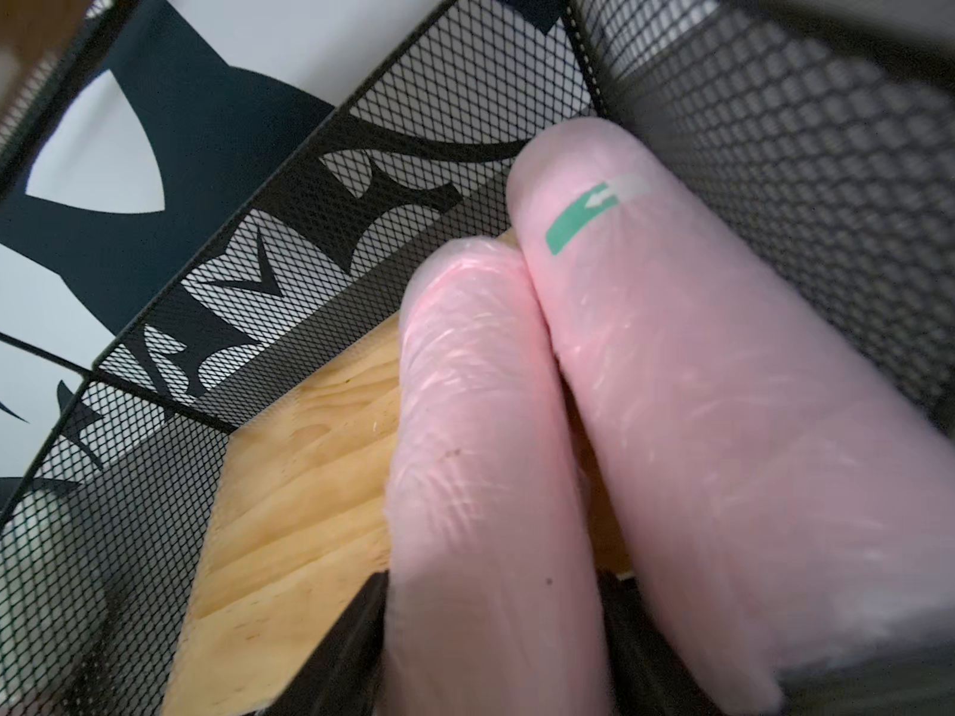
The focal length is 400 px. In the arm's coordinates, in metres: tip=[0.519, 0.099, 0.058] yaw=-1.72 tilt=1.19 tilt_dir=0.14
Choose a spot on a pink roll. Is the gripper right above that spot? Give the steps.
Pink roll: at (487, 435)
Going straight down, the gripper lands at: (501, 590)
Error right in the picture ~ 0.014 m (measured parallel to the ground, though from here the point appears left of the landing spot)
Error up in the picture ~ 0.023 m
Picture right, in the arm's axes = (cos(yaw), sin(yaw)) = (cos(-1.72), sin(-1.72)) = (-0.149, -0.989)
Picture up, in the arm's axes = (-sin(yaw), cos(yaw)) = (0.989, -0.149)
Move = error right * picture right + error up * picture up = 0.014 * (-0.149, -0.989) + 0.023 * (0.989, -0.149) = (0.021, -0.017) m
New position = tip + move = (0.519, 0.099) + (0.021, -0.017) = (0.540, 0.082) m
Length of the move = sqrt(0.021**2 + (-0.017)**2) = 0.027 m
Lined up (within 0.02 m)? 0.027 >= 0.02, so no
